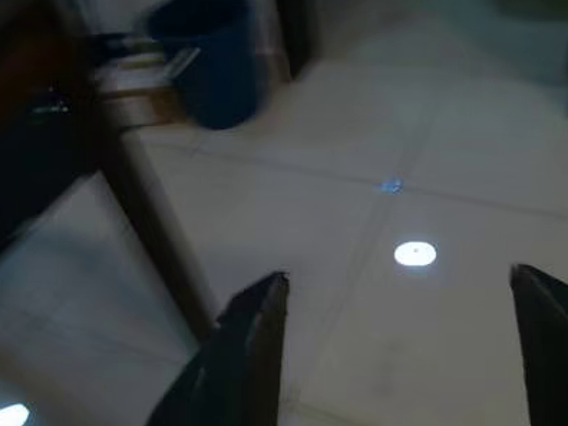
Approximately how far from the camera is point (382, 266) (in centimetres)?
115.7

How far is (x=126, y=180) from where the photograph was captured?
75.9 centimetres

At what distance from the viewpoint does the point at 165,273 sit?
34.49 inches

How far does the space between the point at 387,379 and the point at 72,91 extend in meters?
0.66

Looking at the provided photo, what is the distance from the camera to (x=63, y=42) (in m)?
0.61

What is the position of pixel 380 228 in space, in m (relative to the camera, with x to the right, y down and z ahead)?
(0.203, 0.033, 1.231)

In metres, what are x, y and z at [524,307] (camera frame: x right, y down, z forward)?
(0.043, 0.017, 0.103)

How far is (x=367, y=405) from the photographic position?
962 mm

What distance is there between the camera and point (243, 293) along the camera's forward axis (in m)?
0.10

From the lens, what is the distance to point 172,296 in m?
0.90

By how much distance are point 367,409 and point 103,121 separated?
1.974ft

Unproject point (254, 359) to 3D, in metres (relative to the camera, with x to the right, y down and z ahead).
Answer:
(-0.004, 0.020, 0.084)

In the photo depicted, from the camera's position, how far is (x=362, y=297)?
1114 mm

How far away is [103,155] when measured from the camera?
72.2 centimetres

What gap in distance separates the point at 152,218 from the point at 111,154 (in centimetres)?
12.0
